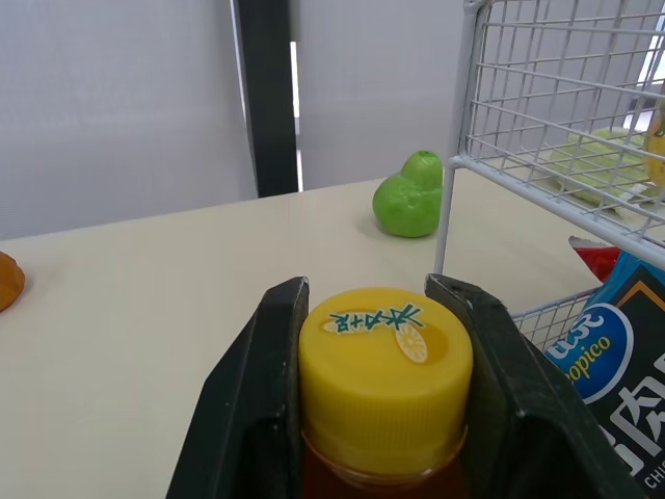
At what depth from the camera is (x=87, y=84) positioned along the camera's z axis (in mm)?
534

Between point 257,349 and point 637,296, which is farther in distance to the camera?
point 637,296

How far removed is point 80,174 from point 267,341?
2.077 ft

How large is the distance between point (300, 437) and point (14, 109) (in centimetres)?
63.8

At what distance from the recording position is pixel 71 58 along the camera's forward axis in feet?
1.69

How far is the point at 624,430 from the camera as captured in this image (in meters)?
0.14

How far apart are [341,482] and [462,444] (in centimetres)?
2.2

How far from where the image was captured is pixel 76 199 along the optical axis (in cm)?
59.4

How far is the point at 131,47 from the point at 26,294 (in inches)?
14.21

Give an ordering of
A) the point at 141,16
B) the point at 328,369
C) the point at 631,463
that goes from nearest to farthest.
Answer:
1. the point at 328,369
2. the point at 631,463
3. the point at 141,16

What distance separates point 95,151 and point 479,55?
0.58 metres

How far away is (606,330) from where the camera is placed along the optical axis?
0.532ft

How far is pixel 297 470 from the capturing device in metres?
0.06

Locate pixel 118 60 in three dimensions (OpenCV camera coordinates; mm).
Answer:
(-285, -251, 535)

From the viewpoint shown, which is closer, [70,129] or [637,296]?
[637,296]

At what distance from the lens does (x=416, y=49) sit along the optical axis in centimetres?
66.3

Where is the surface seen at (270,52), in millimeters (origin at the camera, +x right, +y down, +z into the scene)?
(-90, -281, 579)

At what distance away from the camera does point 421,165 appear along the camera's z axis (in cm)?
39.4

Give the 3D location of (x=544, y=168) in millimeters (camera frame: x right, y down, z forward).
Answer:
(77, -30, 149)

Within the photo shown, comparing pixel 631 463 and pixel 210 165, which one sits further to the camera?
pixel 210 165

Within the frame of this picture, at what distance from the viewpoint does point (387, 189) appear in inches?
16.30

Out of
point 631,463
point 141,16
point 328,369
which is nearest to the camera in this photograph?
point 328,369

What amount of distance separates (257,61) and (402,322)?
59.2 cm
